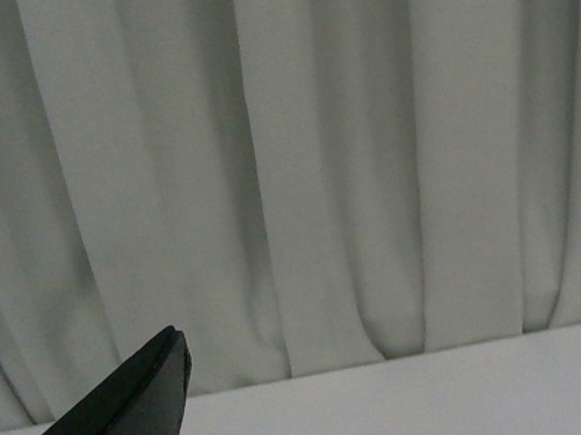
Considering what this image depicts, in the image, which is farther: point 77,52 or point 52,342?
point 52,342

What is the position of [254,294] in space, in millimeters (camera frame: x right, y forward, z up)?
(-30, 517, -66)

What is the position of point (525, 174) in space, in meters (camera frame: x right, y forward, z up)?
(0.194, 0.468, 0.035)

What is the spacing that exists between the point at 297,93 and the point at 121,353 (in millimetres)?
279

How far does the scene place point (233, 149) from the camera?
1.492 ft

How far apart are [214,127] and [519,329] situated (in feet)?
1.13

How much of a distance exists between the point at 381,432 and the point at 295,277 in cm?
14.7

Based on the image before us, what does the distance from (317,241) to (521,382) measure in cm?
22.4

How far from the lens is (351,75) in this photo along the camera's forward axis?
0.44 metres

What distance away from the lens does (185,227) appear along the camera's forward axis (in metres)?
0.47

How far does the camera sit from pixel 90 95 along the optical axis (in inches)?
16.18

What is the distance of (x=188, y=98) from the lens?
428 mm

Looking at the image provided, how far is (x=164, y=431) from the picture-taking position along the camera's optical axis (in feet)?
0.31

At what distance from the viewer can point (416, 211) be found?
49.0 cm

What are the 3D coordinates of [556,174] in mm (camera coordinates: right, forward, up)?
(226, 477, 36)

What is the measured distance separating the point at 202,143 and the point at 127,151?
0.05 metres

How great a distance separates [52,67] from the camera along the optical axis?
404mm

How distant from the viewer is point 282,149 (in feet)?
1.41

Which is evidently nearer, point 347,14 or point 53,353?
point 347,14

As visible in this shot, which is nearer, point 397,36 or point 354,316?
point 397,36

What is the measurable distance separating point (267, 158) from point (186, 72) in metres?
0.08
